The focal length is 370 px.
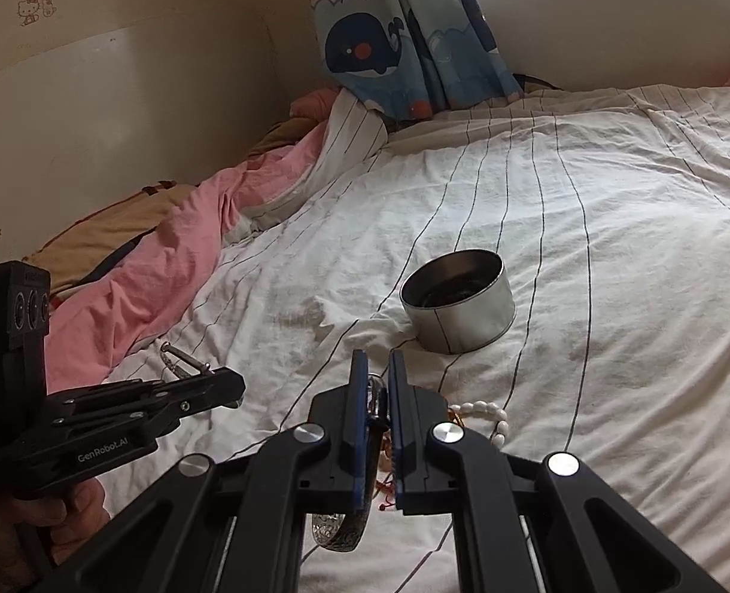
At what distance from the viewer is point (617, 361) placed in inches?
8.54

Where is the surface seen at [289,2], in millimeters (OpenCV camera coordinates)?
(-301, -1101, 1042)

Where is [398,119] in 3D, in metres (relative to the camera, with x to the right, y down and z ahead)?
(0.096, -0.510, 0.976)

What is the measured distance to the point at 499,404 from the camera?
245 mm

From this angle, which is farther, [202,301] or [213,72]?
[213,72]

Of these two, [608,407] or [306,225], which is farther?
[306,225]

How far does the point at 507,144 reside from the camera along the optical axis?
704 mm

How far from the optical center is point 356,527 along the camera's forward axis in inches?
3.87

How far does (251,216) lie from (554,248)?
0.576 meters

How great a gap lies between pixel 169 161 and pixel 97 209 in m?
0.262

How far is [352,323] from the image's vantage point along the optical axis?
1.135 feet

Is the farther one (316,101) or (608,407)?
(316,101)

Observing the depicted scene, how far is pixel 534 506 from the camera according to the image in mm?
64

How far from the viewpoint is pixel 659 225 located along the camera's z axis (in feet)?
1.022

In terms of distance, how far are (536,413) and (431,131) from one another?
2.691ft

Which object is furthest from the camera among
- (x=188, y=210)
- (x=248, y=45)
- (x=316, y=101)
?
(x=248, y=45)

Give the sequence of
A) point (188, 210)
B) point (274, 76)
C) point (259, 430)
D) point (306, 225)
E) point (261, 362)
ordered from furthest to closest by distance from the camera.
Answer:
point (274, 76)
point (306, 225)
point (188, 210)
point (261, 362)
point (259, 430)

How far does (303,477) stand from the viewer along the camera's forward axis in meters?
0.071

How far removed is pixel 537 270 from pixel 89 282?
2.232 feet

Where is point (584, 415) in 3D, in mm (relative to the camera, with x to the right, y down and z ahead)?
(146, 82, 207)

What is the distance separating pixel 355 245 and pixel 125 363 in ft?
1.186

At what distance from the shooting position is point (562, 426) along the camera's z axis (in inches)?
8.25

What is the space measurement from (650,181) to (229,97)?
1.202m
